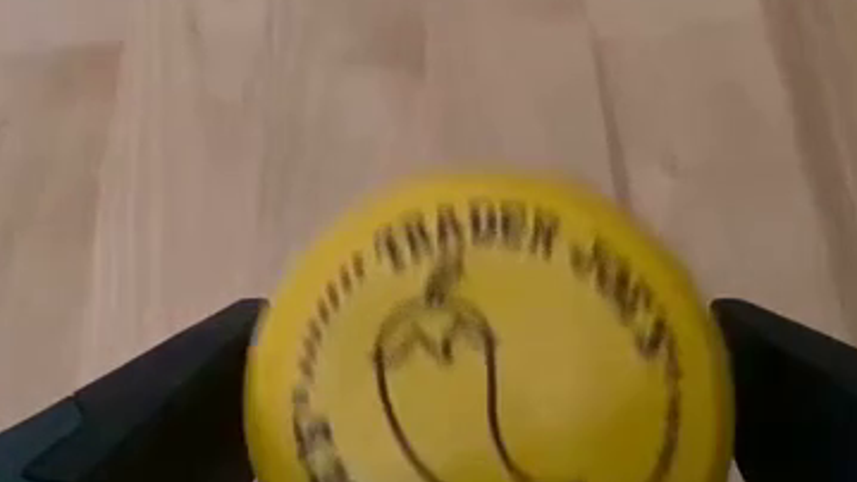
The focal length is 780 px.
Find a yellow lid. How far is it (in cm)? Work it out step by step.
Position in the image: (492, 409)
Edge pixels: (247, 403), (729, 403)
Span in pixels = 729 - 247 = 482 px
Actual span ≈ 4.7 cm
Distance from the camera = focal length * actual span / span in pixels = 780 * 4.7 / 482 = 7.6 cm
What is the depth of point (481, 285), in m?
0.075
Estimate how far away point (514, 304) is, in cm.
7.4
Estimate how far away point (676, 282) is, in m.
0.075
